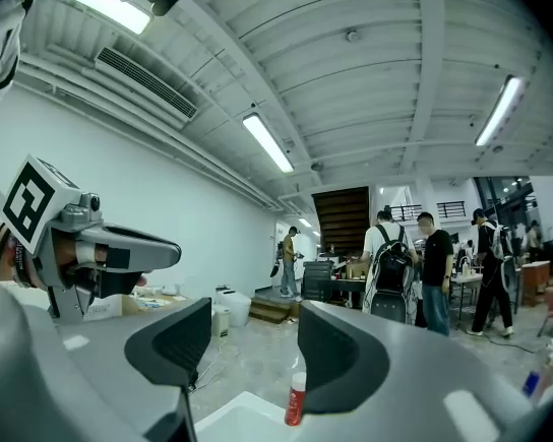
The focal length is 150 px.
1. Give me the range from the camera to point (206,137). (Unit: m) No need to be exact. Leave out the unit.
2.0
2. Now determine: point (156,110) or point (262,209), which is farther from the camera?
point (262,209)
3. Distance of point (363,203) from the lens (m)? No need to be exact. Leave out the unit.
3.4
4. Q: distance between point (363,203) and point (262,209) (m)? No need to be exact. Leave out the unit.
2.4
